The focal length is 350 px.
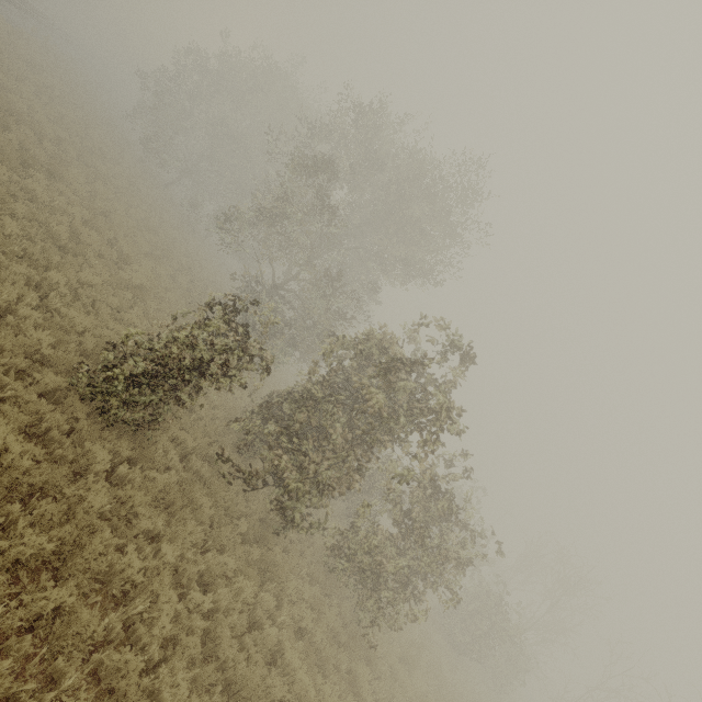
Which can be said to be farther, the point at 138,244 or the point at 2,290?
the point at 138,244

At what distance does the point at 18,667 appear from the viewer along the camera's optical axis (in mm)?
3973

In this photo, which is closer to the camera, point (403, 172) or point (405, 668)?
point (405, 668)

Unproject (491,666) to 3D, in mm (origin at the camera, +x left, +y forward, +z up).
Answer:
(-8753, 21797, -19583)

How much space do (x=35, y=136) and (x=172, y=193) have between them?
28068 mm

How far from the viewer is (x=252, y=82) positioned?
1104 inches

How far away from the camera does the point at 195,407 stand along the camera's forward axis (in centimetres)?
1120

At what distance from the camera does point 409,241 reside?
2158 cm

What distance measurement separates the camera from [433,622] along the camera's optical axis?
19.9m

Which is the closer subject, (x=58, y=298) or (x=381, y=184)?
(x=58, y=298)

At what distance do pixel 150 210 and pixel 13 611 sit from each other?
25.1 metres

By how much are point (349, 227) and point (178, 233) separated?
1320 centimetres

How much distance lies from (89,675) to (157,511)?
2933 millimetres

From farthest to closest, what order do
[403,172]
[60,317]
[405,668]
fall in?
[403,172], [405,668], [60,317]

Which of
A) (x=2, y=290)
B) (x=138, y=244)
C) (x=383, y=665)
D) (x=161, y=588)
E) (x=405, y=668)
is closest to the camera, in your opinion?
(x=161, y=588)

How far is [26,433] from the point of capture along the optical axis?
19.3 ft

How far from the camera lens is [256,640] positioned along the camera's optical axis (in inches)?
285

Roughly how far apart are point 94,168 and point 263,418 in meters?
17.1

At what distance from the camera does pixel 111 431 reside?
733 cm

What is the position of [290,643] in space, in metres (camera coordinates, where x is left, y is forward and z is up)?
(1.39, 7.99, -6.66)
